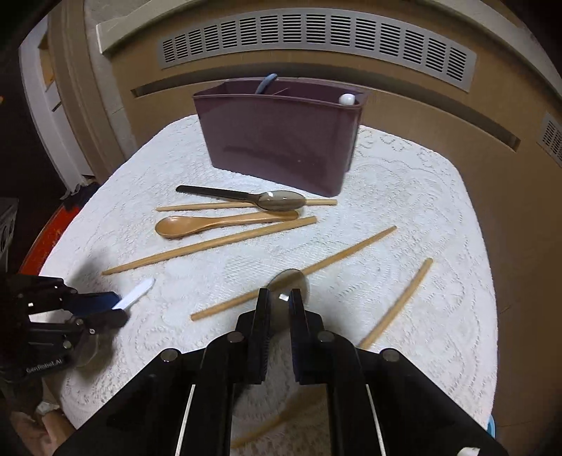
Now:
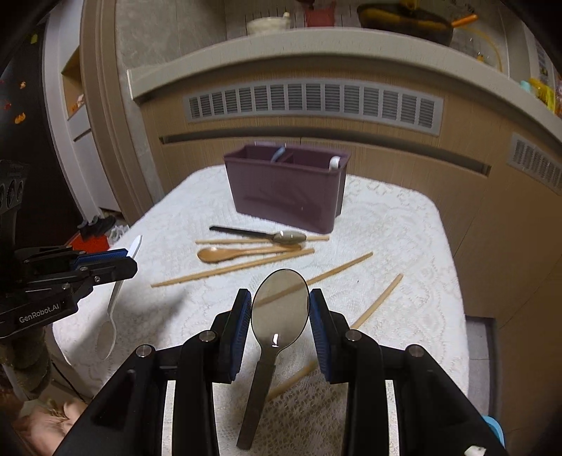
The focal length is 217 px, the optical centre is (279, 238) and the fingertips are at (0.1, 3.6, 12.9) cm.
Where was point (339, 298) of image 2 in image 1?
[353, 294]
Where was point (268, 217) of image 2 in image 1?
[254, 173]
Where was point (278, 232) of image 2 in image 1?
[265, 192]
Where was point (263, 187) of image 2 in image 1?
[247, 133]
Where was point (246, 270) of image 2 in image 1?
[218, 249]
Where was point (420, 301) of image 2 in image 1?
[455, 299]
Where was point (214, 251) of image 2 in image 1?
[177, 221]
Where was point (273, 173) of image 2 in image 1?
[260, 113]
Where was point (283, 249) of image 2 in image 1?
[272, 217]
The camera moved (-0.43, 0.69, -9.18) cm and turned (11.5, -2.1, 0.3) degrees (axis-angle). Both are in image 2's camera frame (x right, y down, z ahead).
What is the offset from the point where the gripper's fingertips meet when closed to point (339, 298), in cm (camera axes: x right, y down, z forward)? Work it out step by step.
In image 1: (353, 294)
Lens distortion: small
Without the rotation = (353, 294) rotated by (-11.5, 2.1, -0.3) degrees = (369, 344)
Shift in y = 344 - 298 = 46 px
Pixels from centre = 344 - 238 = 106 px
Depth = (focal length × move down - pixels from centre × move ahead) / shift = (217 × 0.69 - 106 × (-9.18)) / 46 = (149.73 - (-973.08)) / 46 = 1122.81 / 46 = 24.4 cm
Right of the camera ≈ 7.1 cm
Down from the camera ≈ 7.1 cm
Offset = (right, down, depth) - fingertips = (7.1, 7.1, 24.4) - (0.1, 3.6, 12.9) = (7.0, 3.5, 11.5) cm
Would closing now pinch that exact spot? no
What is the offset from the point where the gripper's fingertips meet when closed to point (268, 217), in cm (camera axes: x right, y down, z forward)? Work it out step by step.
In image 1: (254, 173)
Lens distortion: small
Without the rotation = (254, 173) rotated by (-11.5, 2.1, -0.3) degrees = (263, 219)
Shift in x = 263 - 268 = -5 px, too small to triangulate
Depth ≈ 35.3 cm
Right of the camera = (x - centre x) × depth / focal length = (268 - 279) × 35.3 / 217 = -1.8 cm
Down from the camera = (y - centre y) × depth / focal length = (217 - 238) × 35.3 / 217 = -3.4 cm
Offset = (right, down, depth) - fingertips = (-1.8, -3.4, 35.3) - (0.1, 3.6, 12.9) = (-1.9, -7.0, 22.4) cm
Would closing now pinch that exact spot? no
